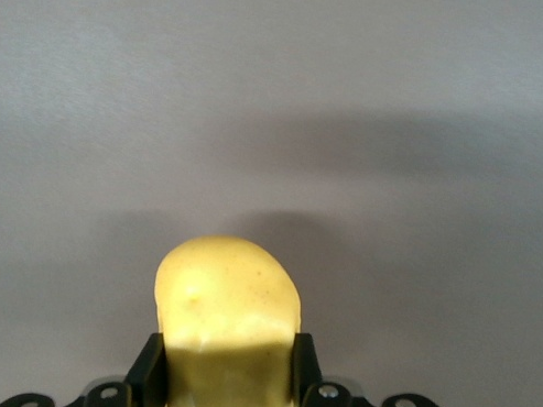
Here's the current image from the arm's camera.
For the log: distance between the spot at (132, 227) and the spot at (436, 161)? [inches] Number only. 6.5
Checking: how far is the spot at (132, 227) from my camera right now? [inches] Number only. 9.0
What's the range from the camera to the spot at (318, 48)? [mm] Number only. 212
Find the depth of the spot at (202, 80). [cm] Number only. 21.4
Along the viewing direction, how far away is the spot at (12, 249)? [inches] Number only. 9.0
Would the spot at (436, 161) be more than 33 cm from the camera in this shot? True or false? false
